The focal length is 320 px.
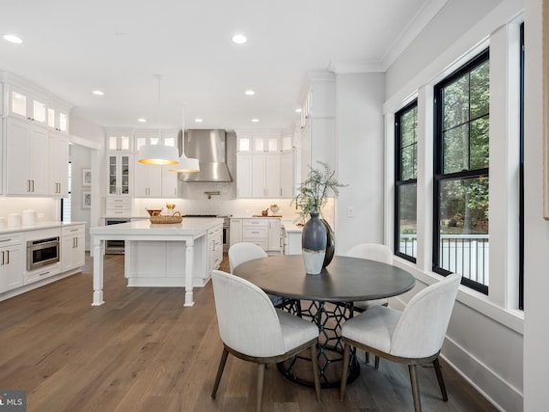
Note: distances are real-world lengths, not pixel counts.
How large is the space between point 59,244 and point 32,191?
2.77 feet

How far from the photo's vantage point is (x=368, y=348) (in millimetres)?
1788

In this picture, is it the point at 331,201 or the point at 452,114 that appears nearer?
the point at 452,114

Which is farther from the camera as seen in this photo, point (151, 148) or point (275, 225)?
point (275, 225)

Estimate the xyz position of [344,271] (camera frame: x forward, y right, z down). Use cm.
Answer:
(218, 48, 45)

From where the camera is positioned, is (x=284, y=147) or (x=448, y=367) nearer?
(x=448, y=367)

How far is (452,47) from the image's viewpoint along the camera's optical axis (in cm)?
238

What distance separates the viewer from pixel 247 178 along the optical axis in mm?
7274

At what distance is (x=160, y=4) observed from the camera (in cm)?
261

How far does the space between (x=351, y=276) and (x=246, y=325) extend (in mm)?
772

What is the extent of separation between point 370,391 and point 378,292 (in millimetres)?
767

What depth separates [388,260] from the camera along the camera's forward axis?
2713 millimetres

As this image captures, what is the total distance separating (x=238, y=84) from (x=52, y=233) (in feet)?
11.2

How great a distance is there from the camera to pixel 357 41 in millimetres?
3264

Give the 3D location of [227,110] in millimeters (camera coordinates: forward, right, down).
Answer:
(5726, -861, -1735)

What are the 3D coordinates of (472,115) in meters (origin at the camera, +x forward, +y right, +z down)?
(2.37, 1.47, -0.67)

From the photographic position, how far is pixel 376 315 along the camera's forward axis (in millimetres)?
2061

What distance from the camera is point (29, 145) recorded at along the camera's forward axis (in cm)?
436

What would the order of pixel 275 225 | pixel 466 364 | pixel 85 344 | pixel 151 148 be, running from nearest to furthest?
pixel 466 364, pixel 85 344, pixel 151 148, pixel 275 225

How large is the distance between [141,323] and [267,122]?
4.71 metres

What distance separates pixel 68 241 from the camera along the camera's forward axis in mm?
4866

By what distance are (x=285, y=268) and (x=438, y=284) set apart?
1.00m

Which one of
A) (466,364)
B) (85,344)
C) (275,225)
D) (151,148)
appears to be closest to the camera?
(466,364)
